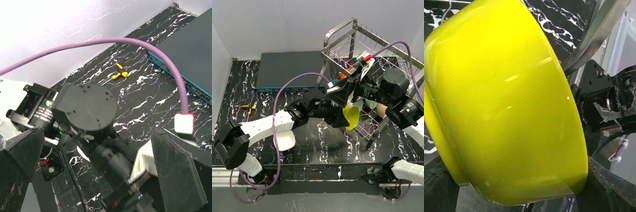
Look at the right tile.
Query: What distance is the yellow bowl @ (502, 96) from the camera at? Reply in plain English.
Result: Seen from the camera, the yellow bowl @ (502, 96) lies at a depth of 9.4 cm.
Query: Of the surface at (578, 15) and the surface at (539, 159), which is a longer way from the camera? Reply in plain English.
Result: Of the pair the surface at (578, 15) and the surface at (539, 159), the one farther out is the surface at (578, 15).
Query: depth from camera for the surface at (592, 102)
Reply in plain English.
Result: From the viewpoint of this photo, the surface at (592, 102) is 42.2 cm away.
Query: distance from camera to the surface at (461, 41)? Reply in plain English.
Result: Along the camera's viewing axis, the surface at (461, 41) is 10.0 cm out.
Query: In this image, is the surface at (612, 60) over 75 cm away from the camera?
Result: No.
Query: Please verify whether the lens is less than 20 cm from the surface at (610, 132).
Result: No.
Query: At what distance from the camera does the surface at (441, 154) appear? Reply in plain English.
Result: The camera sees the surface at (441, 154) at a depth of 10.8 cm.
